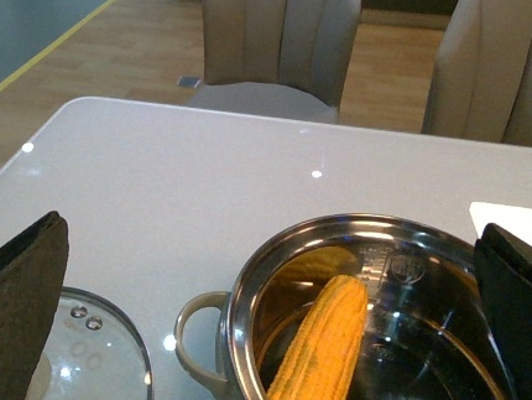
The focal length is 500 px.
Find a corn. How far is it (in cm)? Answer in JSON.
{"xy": [323, 347], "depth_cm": 33.5}
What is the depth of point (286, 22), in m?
1.51
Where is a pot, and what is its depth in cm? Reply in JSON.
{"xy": [250, 301], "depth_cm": 35.6}
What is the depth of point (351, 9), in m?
1.34
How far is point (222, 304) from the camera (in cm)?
38.1
